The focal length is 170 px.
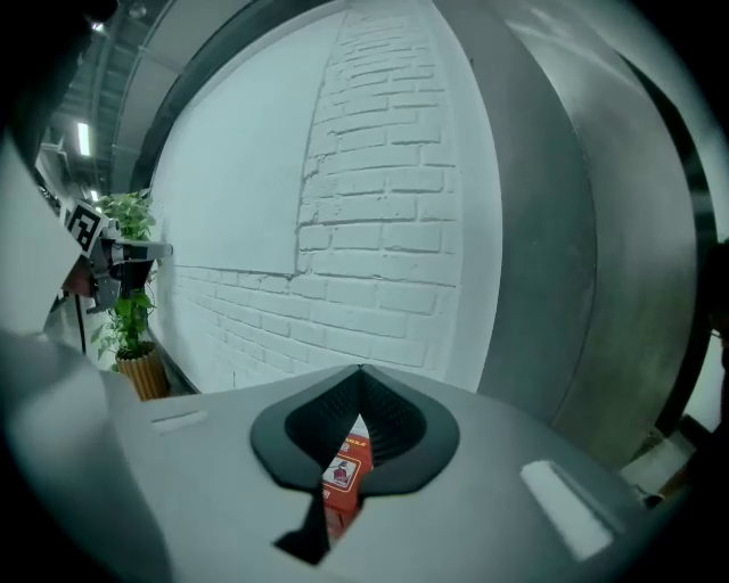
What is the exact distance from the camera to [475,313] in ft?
1.093

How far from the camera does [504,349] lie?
28.6 centimetres

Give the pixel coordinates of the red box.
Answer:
(345,471)

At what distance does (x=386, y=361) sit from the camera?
39.3 centimetres

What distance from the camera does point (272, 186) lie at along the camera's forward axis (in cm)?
42.0

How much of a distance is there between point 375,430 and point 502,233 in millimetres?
399

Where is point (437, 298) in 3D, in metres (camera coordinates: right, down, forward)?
(0.158, 0.021, 0.357)

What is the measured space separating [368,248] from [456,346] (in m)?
0.299

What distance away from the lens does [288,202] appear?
41.6 cm

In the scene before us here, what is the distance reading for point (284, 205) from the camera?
42.0 centimetres

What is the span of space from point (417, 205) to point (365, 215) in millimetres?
120

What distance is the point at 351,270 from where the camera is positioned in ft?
1.313

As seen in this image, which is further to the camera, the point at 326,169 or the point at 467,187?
the point at 326,169

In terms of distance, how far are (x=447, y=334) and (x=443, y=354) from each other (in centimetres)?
5.0

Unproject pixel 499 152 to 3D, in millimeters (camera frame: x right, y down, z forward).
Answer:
(294, -301, 259)

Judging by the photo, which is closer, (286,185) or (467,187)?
(467,187)

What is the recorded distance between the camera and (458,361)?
353 millimetres

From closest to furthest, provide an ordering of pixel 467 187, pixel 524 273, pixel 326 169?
pixel 524 273
pixel 467 187
pixel 326 169
